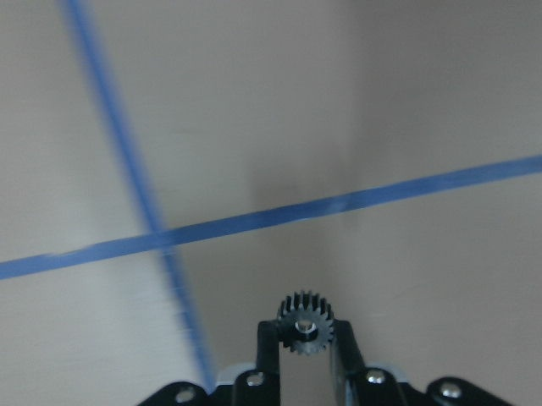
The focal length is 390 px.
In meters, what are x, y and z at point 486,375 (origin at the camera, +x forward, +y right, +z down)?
(0.254, 0.138, 0.111)

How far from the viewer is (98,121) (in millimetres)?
210

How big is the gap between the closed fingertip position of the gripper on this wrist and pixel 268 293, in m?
0.078

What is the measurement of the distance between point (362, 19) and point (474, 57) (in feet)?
0.208

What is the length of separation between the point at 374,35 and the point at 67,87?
163mm

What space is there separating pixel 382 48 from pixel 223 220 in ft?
0.413

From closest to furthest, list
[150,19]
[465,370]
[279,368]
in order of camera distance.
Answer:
[279,368] → [150,19] → [465,370]

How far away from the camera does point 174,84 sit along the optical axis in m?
0.207

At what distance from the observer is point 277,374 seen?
0.116 meters

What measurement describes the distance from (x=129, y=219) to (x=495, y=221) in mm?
212

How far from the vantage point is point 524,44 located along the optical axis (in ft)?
0.675

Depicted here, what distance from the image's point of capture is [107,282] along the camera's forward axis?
0.233 metres

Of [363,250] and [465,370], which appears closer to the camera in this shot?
[363,250]

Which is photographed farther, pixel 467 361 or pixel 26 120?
pixel 467 361

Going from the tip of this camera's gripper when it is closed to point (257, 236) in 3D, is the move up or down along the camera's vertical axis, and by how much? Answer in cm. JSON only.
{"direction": "up", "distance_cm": 3.9}

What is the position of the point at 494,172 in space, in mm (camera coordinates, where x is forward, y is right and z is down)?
(222, 125, -18)

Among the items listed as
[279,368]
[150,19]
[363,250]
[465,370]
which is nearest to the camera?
[279,368]

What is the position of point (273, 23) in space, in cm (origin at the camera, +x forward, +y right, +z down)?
(20.1, 0.0, -9.3)

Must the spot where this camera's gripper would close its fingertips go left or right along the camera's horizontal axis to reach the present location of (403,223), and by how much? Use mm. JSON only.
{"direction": "right", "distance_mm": 63}

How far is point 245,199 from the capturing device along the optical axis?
0.730 ft

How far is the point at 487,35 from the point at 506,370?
0.206m

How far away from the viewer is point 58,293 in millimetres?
234

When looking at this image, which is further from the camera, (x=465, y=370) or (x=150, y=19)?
(x=465, y=370)

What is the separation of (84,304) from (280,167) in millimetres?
144

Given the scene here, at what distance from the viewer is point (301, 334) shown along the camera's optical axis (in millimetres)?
146

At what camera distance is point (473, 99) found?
0.696 ft

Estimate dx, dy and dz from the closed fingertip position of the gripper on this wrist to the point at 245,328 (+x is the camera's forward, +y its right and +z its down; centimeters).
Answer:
(8.2, -3.0, 1.9)
